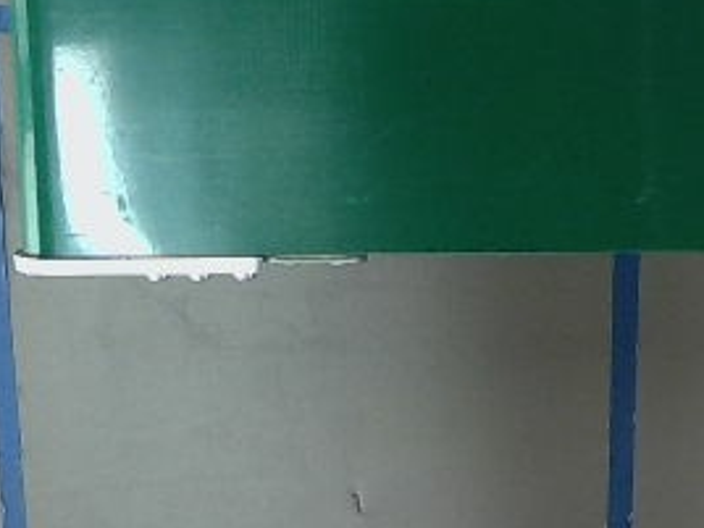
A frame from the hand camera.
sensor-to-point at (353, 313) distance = 46.9 centimetres
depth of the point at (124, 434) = 48.0 centimetres
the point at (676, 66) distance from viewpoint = 38.1 centimetres
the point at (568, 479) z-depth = 48.7 centimetres
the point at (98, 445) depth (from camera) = 48.1 centimetres
